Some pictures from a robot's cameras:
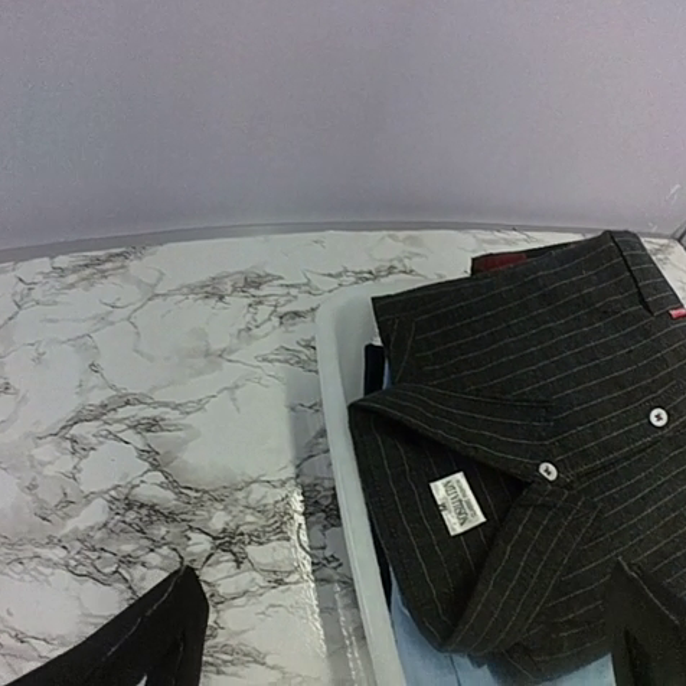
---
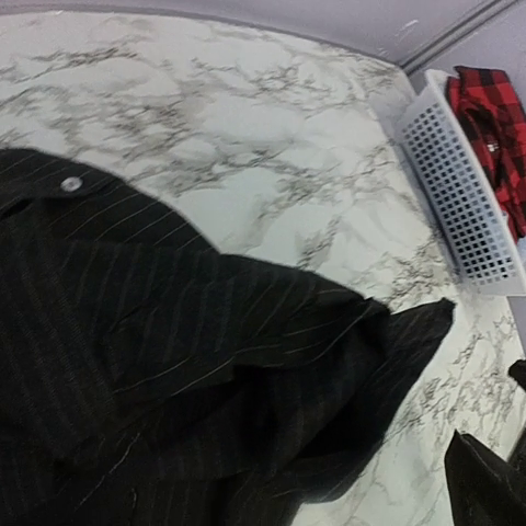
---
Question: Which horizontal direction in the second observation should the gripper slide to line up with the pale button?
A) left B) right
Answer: A) left

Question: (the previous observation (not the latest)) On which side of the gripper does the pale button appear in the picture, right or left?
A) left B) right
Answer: B) right

